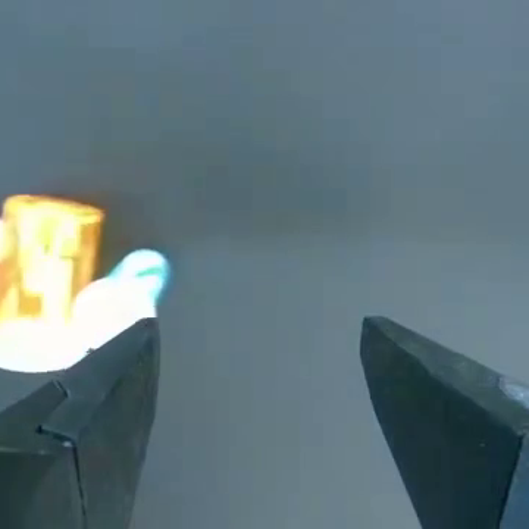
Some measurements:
The orange bottle at column 46, row 272, left or right of the fingertips, and how much?

9 cm to the left

Along the approach direction, how far is the orange bottle at column 46, row 272 past the fingertips?

roughly 9 cm

